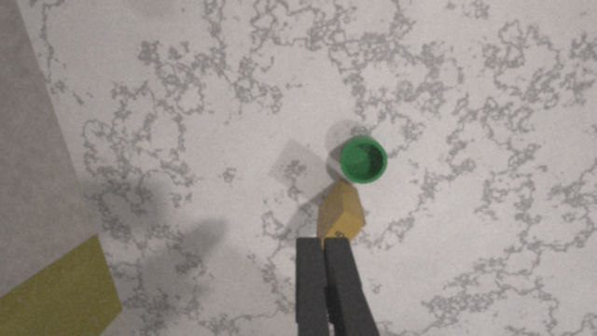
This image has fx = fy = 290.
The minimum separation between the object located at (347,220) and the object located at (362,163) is 1.0 cm.
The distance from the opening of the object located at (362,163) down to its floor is 2.0 cm.
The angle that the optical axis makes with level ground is 72 deg.
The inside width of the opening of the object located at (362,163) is 3.7 cm.
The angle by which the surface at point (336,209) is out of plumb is 0 deg.
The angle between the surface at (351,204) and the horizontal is 90 deg.
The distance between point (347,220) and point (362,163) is 8.1 cm.
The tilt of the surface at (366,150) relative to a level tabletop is 0 deg.
